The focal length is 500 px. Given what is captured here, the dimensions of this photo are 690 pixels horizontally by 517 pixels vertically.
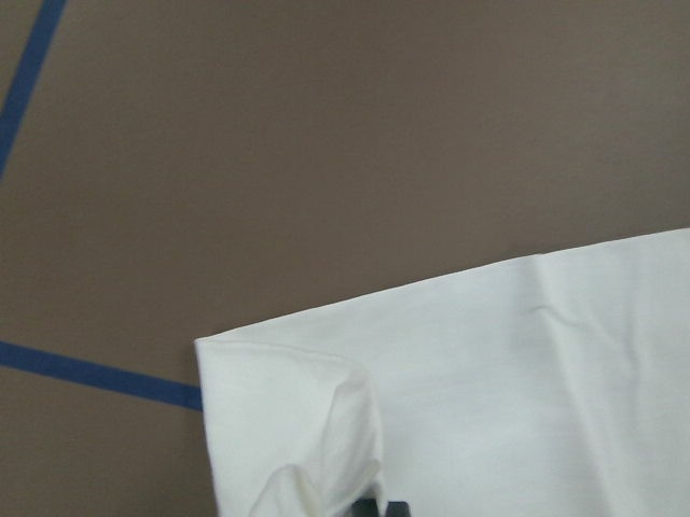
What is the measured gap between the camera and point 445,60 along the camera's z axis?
25.8 centimetres

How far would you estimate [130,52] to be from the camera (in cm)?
23.7

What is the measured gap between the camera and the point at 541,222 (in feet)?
0.847

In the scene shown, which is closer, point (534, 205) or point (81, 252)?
point (81, 252)

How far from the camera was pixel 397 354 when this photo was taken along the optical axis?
242mm

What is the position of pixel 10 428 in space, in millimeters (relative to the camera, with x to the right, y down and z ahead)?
(-144, 72, 214)

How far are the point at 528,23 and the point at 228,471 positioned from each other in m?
0.270

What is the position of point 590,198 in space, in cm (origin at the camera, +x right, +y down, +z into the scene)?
(12.8, -3.3, 26.3)

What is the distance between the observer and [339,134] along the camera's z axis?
247mm

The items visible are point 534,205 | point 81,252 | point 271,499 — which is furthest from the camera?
point 534,205

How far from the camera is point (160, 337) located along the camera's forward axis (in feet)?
0.745

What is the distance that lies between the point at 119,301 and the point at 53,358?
3.6cm

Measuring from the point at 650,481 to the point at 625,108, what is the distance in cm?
19.6

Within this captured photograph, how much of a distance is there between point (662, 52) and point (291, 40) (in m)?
0.205

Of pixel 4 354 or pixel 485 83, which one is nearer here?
pixel 4 354

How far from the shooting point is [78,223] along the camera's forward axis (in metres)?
0.227

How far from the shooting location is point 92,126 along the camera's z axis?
23.1 cm

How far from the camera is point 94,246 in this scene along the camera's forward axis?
0.227 m

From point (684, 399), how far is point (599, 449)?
0.054 m

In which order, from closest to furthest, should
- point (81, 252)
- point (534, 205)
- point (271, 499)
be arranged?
1. point (271, 499)
2. point (81, 252)
3. point (534, 205)

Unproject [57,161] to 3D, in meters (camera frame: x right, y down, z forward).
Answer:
(-0.131, -0.046, 0.228)

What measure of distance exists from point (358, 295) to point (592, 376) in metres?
0.127
